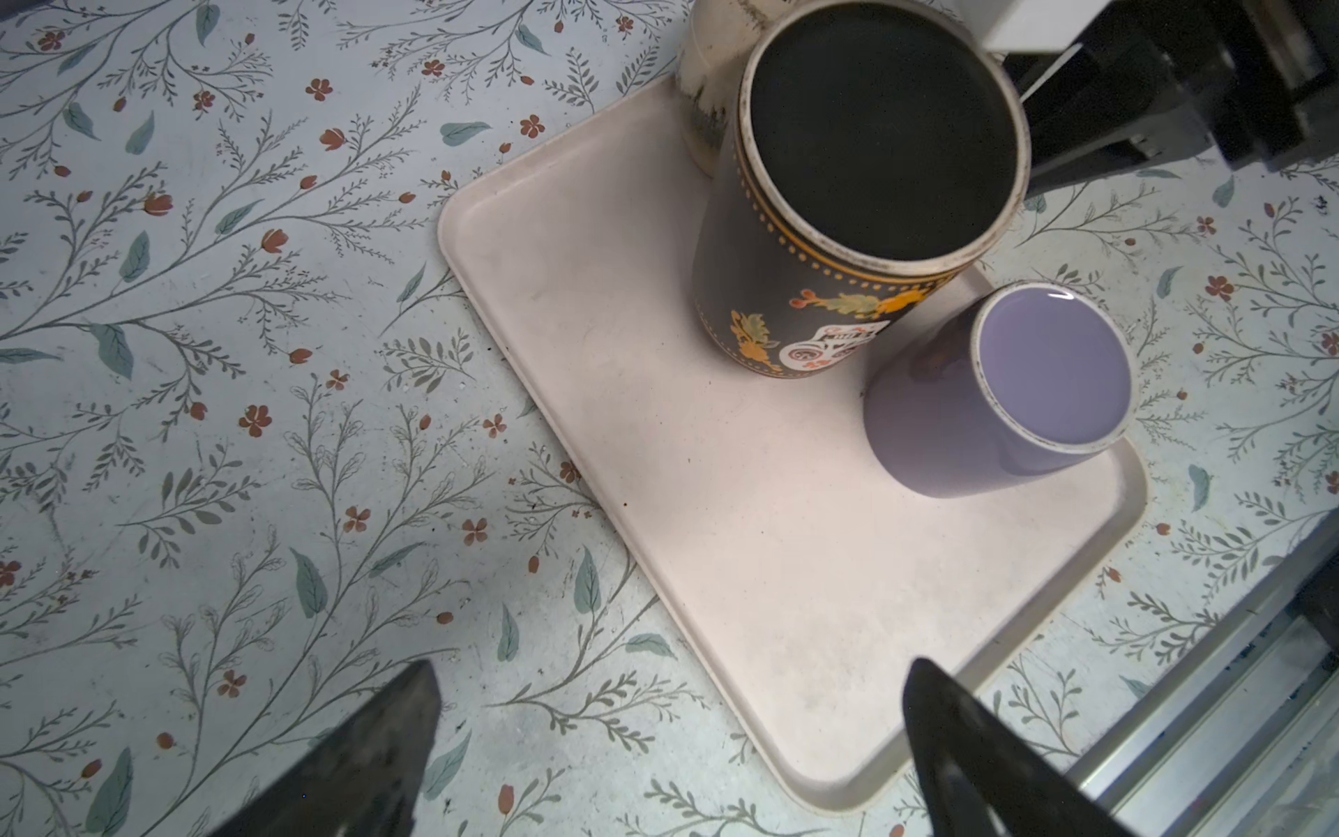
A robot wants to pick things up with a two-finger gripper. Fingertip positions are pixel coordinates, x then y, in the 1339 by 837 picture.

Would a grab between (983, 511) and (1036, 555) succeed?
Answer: No

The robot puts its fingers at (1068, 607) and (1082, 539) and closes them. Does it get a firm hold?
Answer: No

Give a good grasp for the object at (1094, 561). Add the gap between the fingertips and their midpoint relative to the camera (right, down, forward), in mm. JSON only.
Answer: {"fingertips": [[1052, 554], [1098, 593]], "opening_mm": 30, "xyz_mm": [227, 81, 261]}

